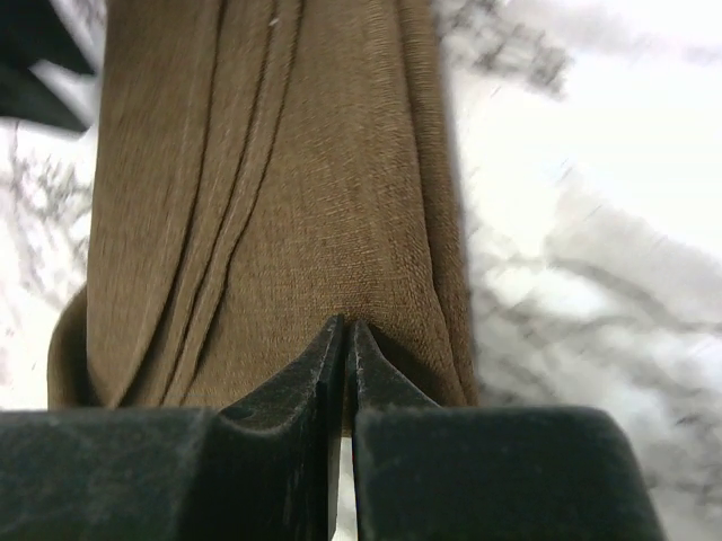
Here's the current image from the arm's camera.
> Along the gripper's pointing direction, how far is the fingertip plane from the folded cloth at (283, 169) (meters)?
Around 0.055 meters to go.
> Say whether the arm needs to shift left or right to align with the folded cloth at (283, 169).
Confirmed: left.
